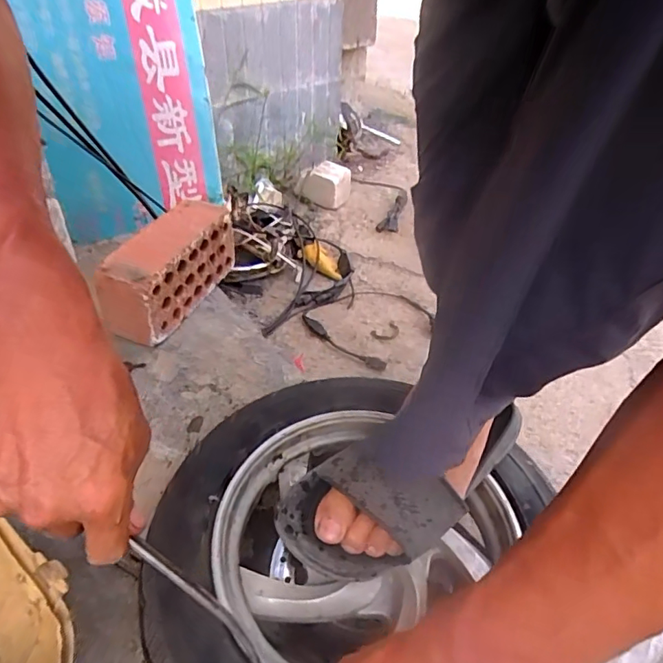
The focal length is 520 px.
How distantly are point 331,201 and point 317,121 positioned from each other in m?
0.36

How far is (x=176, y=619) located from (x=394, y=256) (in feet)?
4.42

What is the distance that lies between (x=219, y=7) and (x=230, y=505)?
1500 mm

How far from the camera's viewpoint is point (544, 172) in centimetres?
21.3

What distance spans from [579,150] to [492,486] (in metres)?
0.38

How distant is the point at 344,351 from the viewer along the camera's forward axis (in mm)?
1304

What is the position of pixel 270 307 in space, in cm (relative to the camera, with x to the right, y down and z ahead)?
(-17.0, -6.8, 144.8)

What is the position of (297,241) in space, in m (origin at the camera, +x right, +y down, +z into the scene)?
(-0.104, -0.274, 1.583)

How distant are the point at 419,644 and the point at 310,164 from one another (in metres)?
1.87

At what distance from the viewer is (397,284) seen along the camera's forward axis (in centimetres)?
152.3

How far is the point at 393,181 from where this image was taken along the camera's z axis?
7.119 ft

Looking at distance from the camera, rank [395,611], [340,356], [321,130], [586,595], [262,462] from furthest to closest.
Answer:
[321,130] > [340,356] > [262,462] > [395,611] > [586,595]

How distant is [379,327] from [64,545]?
0.97 metres

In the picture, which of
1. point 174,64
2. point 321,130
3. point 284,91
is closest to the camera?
point 174,64

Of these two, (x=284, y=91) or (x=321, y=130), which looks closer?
(x=284, y=91)

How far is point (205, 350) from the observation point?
2.435 ft

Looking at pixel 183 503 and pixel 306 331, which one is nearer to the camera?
pixel 183 503

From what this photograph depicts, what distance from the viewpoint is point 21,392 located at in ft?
0.84

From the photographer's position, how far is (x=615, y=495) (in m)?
0.22

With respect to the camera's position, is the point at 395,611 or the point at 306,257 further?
the point at 306,257

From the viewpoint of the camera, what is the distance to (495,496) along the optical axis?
1.617ft

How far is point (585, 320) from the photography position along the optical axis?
10.82 inches

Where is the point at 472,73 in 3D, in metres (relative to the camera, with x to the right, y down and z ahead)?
(0.150, -0.273, 0.549)
